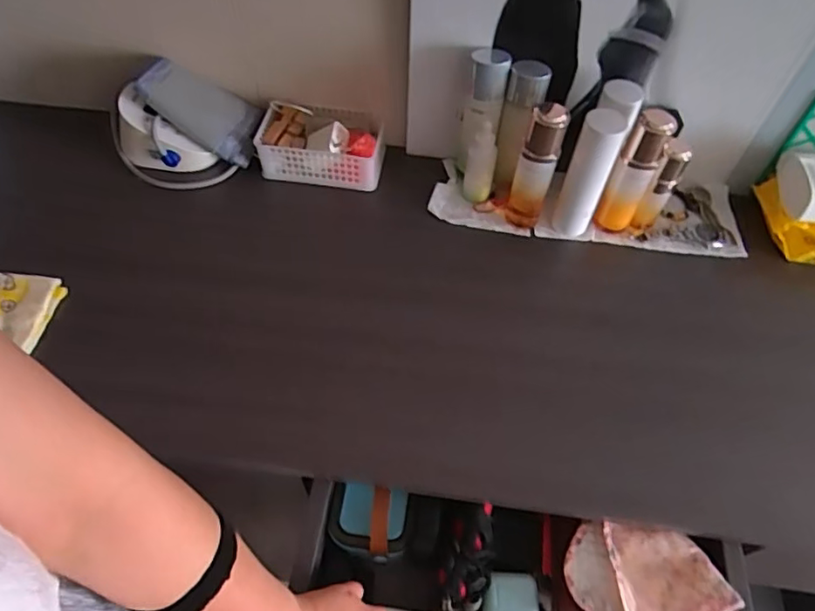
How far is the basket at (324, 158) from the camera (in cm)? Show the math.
Endpoints: (253, 138), (384, 155)
Physical size ≈ 17.7 cm
Apparent size = sqrt((384 - 253)^2 + (155 - 138)^2) = 132 px
Focal length ≈ 560 px
Distance from the camera = focal length * physical size / apparent size = 560 * 17.7 / 132 = 75.1 cm
